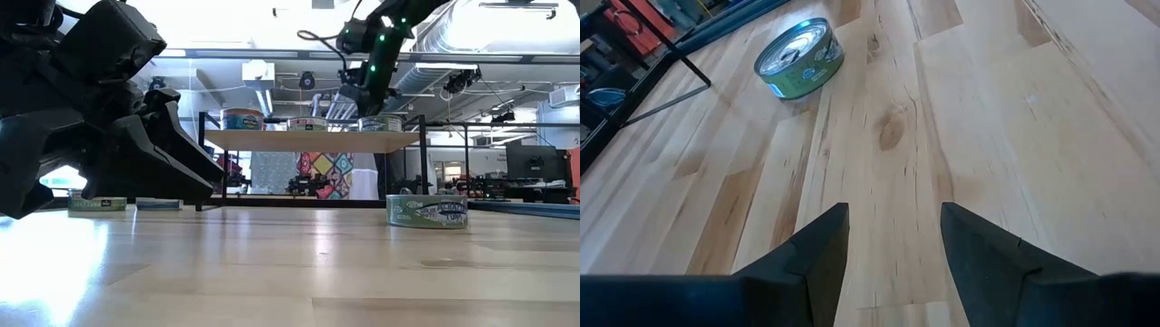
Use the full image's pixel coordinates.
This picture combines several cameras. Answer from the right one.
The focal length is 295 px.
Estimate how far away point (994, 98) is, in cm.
17.5
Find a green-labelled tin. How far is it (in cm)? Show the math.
Pixel: (799, 59)
Opposite edges: (766, 83), (836, 36)
Span in pixels = √((836 − 766)² + (83 − 36)²) = 84 px
Actual span ≈ 7.9 cm
Distance = focal length × actual span / span in pixels = 295 × 7.9 / 84 = 27.7 cm
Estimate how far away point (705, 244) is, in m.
0.209
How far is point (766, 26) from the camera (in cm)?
47.6
